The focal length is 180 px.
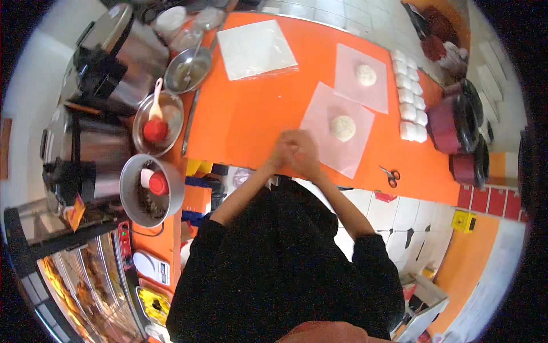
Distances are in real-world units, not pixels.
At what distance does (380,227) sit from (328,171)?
4.770 feet

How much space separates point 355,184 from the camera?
541mm

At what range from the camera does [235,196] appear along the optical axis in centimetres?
40.0

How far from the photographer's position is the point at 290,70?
53.2cm

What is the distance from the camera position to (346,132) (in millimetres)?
501

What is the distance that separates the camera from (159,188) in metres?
0.508

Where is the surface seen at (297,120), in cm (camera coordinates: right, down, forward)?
(10.8, -16.2, 55.0)

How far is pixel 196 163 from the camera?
116.9 centimetres

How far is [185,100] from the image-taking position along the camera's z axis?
1.821 ft

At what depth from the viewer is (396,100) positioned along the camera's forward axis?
525 millimetres

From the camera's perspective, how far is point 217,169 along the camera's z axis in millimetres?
1249

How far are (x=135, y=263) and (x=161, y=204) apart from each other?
33.9 centimetres

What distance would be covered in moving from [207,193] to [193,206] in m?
0.137

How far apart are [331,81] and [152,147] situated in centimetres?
69.2

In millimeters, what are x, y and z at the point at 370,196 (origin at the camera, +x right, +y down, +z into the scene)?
(971, 239, 1373)

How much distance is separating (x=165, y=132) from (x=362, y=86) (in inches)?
29.47

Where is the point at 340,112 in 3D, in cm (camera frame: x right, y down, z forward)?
(26.7, -20.3, 54.5)

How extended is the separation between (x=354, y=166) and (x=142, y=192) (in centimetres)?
79.2
